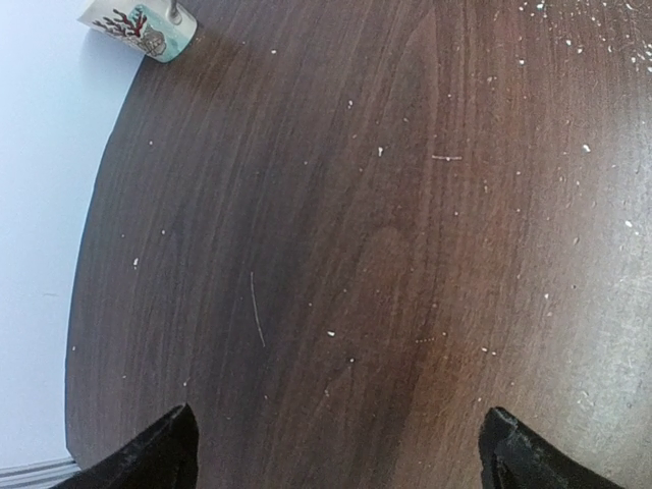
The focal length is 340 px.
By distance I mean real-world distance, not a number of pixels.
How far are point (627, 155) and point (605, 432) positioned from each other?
15.9cm

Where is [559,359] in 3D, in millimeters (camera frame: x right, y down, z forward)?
(121, 56, 152)

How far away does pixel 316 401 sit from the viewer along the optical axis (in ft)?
0.692

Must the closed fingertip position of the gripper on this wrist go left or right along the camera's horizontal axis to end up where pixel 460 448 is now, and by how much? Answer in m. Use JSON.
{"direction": "right", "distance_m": 0.071}

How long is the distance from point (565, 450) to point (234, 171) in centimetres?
30.7

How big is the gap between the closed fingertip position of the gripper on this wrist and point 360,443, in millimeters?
121

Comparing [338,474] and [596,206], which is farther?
[338,474]

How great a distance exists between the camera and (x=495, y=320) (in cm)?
17.2

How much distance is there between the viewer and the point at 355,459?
0.634 feet

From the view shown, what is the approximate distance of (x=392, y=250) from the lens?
204 mm

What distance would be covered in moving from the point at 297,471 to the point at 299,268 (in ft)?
0.476

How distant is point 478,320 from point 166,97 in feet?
1.307

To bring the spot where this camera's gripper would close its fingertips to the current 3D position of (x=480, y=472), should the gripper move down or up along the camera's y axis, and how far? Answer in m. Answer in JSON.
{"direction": "down", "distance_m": 0.073}

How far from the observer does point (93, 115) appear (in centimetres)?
37.4

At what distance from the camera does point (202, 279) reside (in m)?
0.270

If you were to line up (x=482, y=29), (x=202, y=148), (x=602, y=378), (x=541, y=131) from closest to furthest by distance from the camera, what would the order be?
(x=602, y=378) < (x=541, y=131) < (x=482, y=29) < (x=202, y=148)

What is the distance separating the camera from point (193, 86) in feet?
1.066

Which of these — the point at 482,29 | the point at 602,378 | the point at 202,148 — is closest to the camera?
the point at 602,378

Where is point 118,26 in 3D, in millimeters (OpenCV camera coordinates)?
(-246, -259, 278)

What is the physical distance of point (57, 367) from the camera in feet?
1.262

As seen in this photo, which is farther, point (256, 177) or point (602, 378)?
point (256, 177)

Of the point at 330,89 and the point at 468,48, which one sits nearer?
the point at 468,48

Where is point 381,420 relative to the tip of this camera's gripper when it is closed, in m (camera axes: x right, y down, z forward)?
(0.027, 0.047, 0.098)

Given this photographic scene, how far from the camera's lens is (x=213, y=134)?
29.2 centimetres

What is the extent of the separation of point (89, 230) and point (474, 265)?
0.468 m

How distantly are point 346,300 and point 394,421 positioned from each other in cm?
8.1

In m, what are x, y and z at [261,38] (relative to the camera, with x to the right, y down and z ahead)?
(-0.073, -0.215, 0.290)
